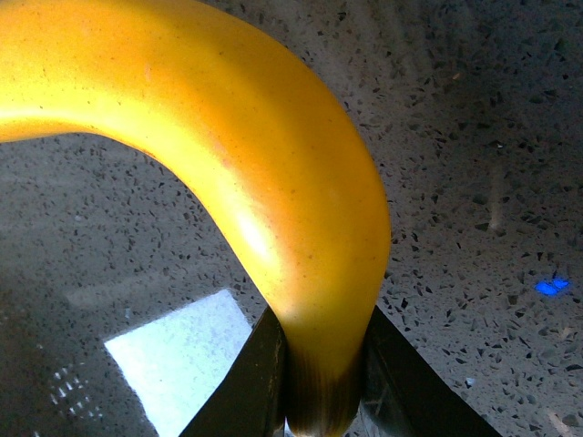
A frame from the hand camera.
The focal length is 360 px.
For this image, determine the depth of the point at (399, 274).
Estimated at 4.5 inches.
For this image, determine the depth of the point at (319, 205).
Estimated at 2.5 inches.
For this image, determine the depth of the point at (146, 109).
Estimated at 2.6 inches.
